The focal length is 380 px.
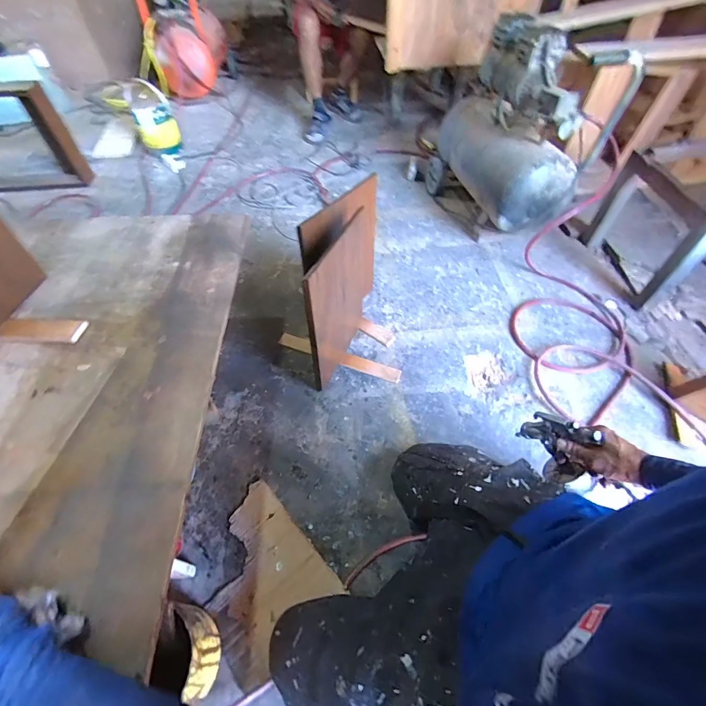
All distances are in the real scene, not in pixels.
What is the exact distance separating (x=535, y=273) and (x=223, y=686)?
1.40 metres

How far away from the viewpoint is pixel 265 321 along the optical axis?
115.0cm

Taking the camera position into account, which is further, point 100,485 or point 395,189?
point 395,189

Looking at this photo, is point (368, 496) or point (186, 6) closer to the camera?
point (368, 496)

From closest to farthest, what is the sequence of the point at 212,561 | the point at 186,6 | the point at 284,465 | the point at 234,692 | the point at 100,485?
the point at 100,485 < the point at 234,692 < the point at 212,561 < the point at 284,465 < the point at 186,6

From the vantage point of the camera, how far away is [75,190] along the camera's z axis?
1.62 m

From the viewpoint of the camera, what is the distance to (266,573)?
76.8 cm

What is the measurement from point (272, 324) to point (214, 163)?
1.17 metres

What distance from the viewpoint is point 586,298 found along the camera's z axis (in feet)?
4.24

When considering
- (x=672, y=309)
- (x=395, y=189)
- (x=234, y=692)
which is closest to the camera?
(x=234, y=692)

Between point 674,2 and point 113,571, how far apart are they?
2466 millimetres

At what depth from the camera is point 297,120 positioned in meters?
2.07

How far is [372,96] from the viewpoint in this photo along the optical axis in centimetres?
215.9

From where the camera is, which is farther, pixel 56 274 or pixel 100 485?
pixel 56 274

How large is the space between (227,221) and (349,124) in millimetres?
1563

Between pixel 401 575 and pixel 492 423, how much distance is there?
520mm

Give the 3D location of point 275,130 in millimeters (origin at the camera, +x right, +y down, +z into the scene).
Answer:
(-414, -1190, 2021)

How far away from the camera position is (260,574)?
30.24 inches

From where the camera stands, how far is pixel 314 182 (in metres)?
1.71

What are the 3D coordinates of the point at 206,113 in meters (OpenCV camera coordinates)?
(-0.812, -1.322, 2.088)

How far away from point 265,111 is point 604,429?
237.0cm

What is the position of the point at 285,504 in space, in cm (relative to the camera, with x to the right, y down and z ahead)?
(-15.0, 33.9, 84.7)

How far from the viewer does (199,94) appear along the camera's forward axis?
7.087 ft
